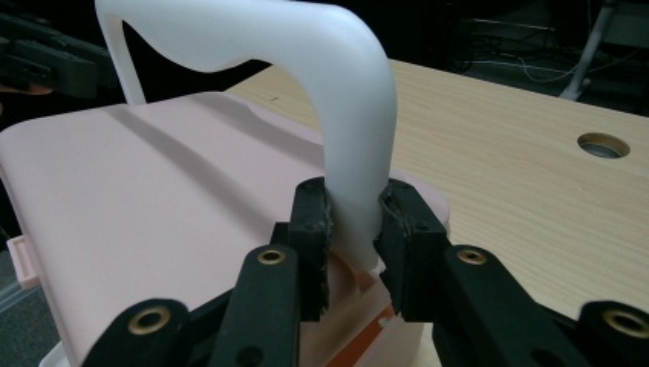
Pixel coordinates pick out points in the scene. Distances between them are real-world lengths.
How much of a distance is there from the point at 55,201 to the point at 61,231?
1.12 inches

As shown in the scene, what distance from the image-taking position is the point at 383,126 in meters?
0.079

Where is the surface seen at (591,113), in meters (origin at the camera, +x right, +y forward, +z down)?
(0.347, 0.428, -0.090)

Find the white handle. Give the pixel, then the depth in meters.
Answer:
[337, 84], 0.076 meters

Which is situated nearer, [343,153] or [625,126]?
[343,153]

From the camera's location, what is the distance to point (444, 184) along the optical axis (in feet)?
1.217

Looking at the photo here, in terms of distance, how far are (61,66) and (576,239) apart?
417 millimetres

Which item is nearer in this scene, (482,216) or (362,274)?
(362,274)

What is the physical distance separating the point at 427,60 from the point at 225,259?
2037mm

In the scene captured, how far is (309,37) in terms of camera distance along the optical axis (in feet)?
0.242

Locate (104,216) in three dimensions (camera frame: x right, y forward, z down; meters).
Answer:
(-0.079, 0.119, 0.012)

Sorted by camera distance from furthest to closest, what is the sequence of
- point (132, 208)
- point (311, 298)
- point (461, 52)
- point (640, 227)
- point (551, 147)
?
point (461, 52), point (551, 147), point (640, 227), point (132, 208), point (311, 298)

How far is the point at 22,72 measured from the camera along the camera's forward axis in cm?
19.6

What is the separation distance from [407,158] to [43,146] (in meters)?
0.345

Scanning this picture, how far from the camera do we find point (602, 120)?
417 mm

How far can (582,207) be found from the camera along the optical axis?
1.067 ft

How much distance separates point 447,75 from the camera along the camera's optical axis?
1.796 ft

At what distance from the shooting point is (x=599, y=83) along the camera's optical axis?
153.8 cm
